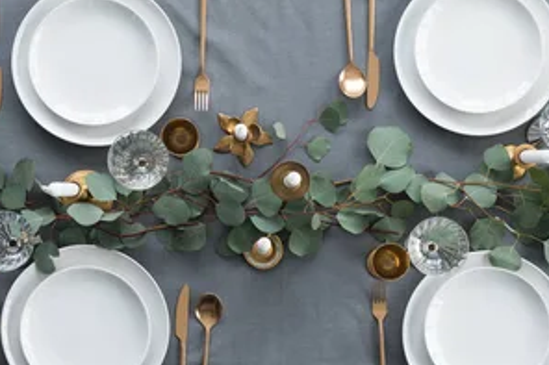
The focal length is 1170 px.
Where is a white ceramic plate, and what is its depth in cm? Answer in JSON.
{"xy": [151, 312], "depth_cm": 188.1}
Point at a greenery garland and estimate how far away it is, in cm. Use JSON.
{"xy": [305, 219], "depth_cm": 185.2}
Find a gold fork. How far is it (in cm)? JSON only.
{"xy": [203, 73], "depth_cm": 192.1}
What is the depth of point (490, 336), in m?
1.892
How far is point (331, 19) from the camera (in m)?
1.939
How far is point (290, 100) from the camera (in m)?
1.931
